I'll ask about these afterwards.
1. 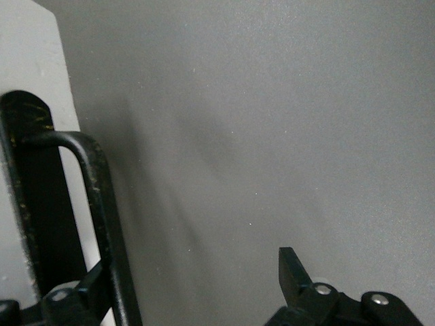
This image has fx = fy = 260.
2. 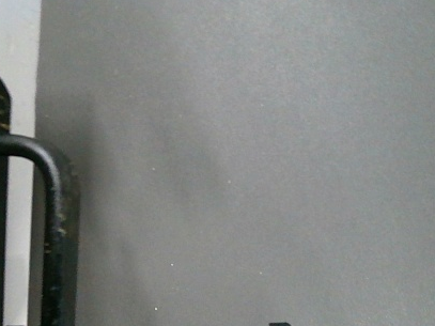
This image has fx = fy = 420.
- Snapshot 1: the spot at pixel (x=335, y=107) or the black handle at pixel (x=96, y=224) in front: black handle at pixel (x=96, y=224)
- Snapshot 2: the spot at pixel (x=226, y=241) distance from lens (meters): 0.27
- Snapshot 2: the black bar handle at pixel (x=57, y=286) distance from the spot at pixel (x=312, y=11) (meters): 0.23
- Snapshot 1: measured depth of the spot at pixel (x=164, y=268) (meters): 0.29
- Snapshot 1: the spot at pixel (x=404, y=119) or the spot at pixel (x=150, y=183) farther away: spot at pixel (x=150, y=183)
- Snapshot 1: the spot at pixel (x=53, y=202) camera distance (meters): 0.15
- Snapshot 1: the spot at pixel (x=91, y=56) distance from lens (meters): 0.27
